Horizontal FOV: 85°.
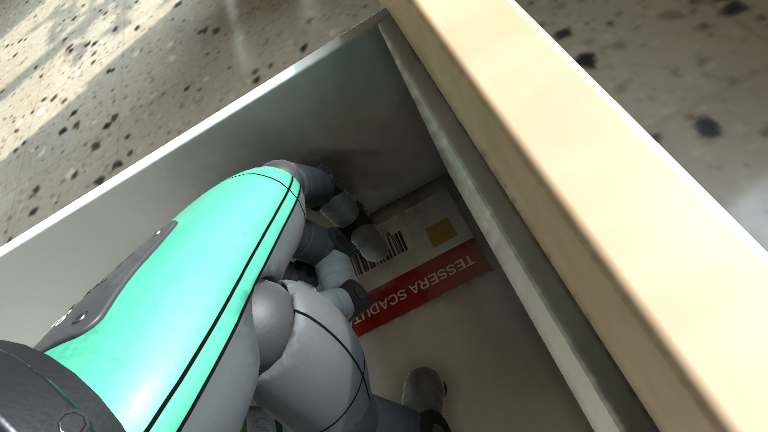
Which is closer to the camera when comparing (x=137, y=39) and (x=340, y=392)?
(x=340, y=392)

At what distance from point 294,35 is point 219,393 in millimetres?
1094

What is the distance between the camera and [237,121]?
0.539 feet

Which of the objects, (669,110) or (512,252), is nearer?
(512,252)

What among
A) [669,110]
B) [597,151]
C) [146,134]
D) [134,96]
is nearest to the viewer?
[597,151]

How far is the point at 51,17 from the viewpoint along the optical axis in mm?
1820

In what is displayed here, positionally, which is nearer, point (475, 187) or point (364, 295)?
point (475, 187)

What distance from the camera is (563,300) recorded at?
8.6 centimetres

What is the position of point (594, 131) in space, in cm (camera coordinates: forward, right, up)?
(6.3, 3.2, 1.3)

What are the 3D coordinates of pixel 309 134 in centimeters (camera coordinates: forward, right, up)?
(18.1, -3.2, 3.5)

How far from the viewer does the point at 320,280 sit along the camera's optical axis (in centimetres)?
17.6

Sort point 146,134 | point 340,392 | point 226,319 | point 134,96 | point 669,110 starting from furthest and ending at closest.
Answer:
point 134,96
point 146,134
point 669,110
point 340,392
point 226,319

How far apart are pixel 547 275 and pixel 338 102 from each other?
11.6 cm

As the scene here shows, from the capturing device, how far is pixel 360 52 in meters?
0.16

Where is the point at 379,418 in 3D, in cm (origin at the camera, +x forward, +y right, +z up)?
(12.4, -0.1, -6.0)

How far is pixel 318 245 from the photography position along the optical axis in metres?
0.17

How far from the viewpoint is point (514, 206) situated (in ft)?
0.33

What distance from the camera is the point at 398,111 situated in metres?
0.19

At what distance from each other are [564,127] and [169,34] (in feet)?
5.02

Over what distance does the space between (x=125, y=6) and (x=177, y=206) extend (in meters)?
1.79

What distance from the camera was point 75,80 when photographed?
142.8cm

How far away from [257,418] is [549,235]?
6.75 inches

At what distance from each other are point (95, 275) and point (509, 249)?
20.6cm
